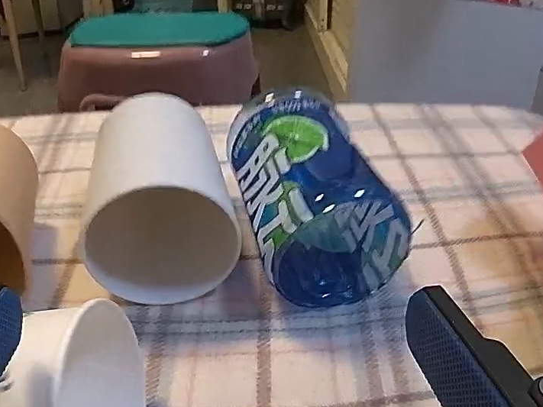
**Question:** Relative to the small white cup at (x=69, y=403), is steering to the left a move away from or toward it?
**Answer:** Toward.

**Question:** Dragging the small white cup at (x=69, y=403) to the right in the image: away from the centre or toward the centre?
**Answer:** Toward the centre.

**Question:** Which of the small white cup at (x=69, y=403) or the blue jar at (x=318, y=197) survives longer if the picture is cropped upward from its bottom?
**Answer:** The blue jar.

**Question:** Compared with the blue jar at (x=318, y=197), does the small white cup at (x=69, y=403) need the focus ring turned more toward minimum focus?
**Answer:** Yes.

